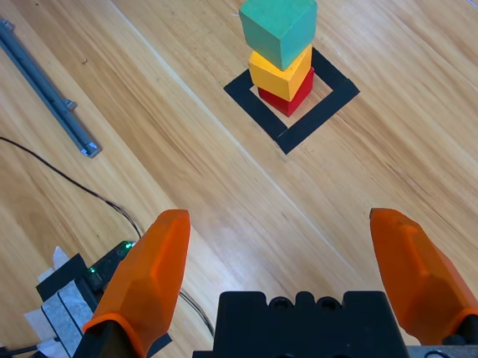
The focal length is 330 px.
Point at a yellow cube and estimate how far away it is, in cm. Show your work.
Location: (282, 83)
Endpoints: (251, 79), (308, 71)
Apparent size = sqrt((308 - 251)**2 + (79 - 71)**2) = 58 px
Physical size ~ 5.2 cm
Depth = focal length * physical size / apparent size = 330 * 5.2 / 58 = 29.6 cm
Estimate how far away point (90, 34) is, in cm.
37.7
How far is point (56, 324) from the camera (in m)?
0.307
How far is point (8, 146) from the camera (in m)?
0.362
